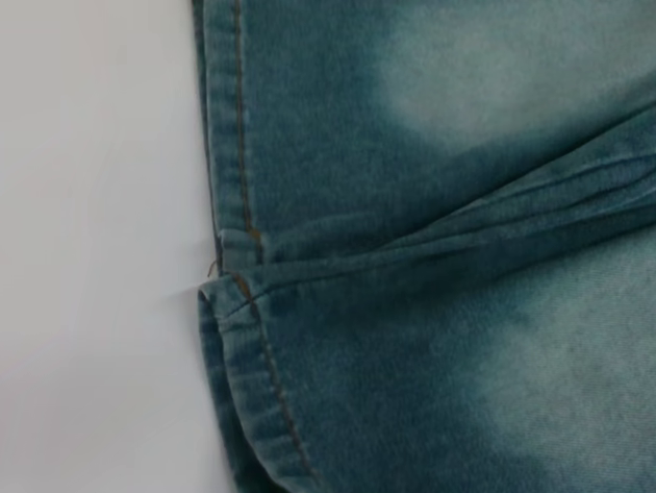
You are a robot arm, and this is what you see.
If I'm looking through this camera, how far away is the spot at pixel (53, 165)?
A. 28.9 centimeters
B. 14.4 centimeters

A

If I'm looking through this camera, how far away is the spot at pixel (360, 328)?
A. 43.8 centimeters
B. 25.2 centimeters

B

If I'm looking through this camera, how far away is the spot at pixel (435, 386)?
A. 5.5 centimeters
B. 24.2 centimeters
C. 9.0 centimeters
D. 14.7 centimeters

B

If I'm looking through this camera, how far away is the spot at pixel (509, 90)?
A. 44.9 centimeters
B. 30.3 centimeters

B

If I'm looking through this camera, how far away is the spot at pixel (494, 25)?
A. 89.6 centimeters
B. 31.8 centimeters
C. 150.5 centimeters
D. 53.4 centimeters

B

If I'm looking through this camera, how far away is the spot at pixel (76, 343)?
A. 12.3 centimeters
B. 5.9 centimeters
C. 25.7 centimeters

C

